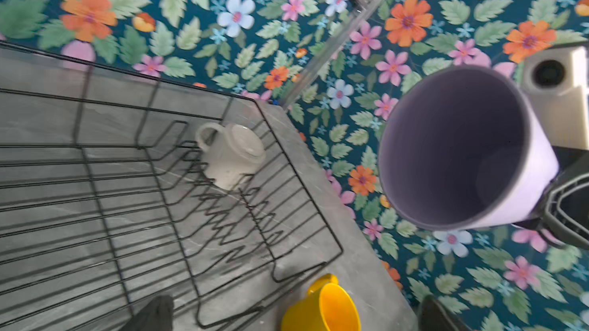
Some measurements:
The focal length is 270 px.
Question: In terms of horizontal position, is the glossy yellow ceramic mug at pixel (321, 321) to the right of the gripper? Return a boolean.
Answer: true

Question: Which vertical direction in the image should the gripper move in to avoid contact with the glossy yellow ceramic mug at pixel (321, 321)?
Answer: up

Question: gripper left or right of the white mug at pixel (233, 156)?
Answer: right

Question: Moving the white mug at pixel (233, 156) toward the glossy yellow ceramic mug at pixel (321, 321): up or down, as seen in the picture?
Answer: down

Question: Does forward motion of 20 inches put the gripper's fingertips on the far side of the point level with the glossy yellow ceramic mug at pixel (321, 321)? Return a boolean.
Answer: true

